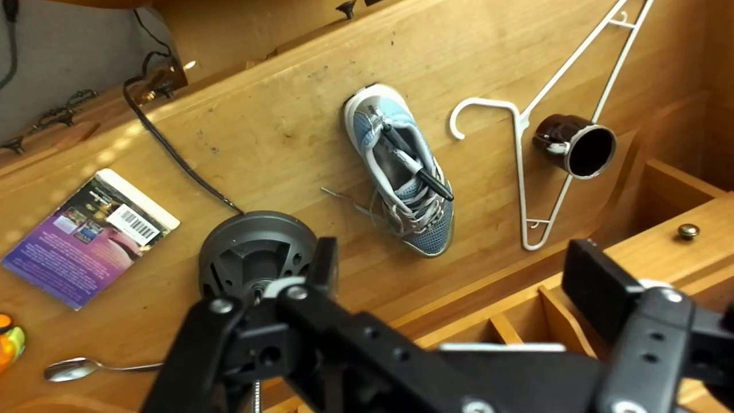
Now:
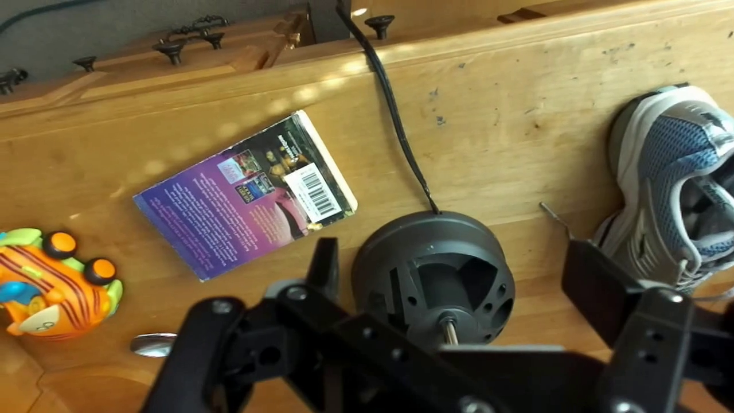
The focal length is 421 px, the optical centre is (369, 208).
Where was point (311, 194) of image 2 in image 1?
[132, 226]
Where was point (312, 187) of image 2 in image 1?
[131, 220]
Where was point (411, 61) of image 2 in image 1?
[173, 116]
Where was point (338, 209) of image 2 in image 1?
[157, 231]
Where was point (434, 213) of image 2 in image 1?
[242, 215]
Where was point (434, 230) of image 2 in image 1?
[237, 228]
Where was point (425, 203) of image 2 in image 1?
[232, 210]
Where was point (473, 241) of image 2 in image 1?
[268, 229]
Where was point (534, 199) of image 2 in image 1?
[314, 186]
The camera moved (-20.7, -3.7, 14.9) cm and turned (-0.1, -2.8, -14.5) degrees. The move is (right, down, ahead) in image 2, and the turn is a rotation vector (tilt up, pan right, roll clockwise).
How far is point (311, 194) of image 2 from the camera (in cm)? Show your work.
Match in image 1: (132, 226)
Lens distortion: small
Corrected for the turn = (132, 226) rotated by (0.1, 2.8, 14.5) degrees = (161, 169)
Disparity in x = 161 - 311 = -150 px
Pixels from centre = 161 - 369 = -208 px
Depth = (focal length * move right - pixels from centre * move ahead) / disparity = (421 * (-20.7) - (-208) * 14.9) / (-150) = (-8714.7 - (-3099.2)) / (-150) = -5615.5 / (-150) = 37.4 cm
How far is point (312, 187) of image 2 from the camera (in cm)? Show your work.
Match in image 1: (131, 220)
Lens distortion: small
Corrected for the turn = (131, 220) rotated by (0.1, 2.8, 14.5) degrees = (162, 163)
Disparity in x = 162 - 312 = -150 px
Pixels from centre = 162 - 369 = -207 px
Depth = (focal length * move right - pixels from centre * move ahead) / disparity = (421 * (-20.7) - (-207) * 14.9) / (-150) = (-8714.7 - (-3084.3)) / (-150) = -5630.4 / (-150) = 37.5 cm
